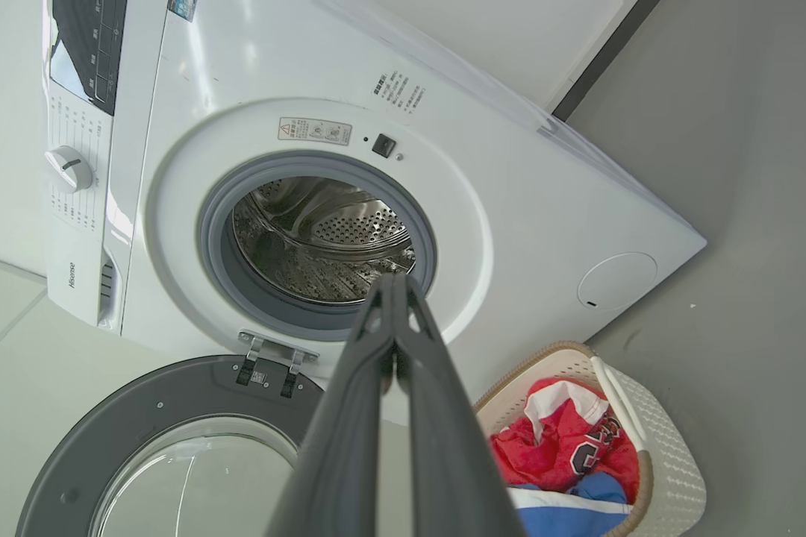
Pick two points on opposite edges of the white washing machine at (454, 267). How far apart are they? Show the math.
True span: about 95.2 cm
Edge pixels: (48, 267), (678, 267)
Apparent span = 678 - 48 = 630 px
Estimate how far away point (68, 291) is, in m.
0.59
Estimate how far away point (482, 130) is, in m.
0.40
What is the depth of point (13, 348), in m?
1.07
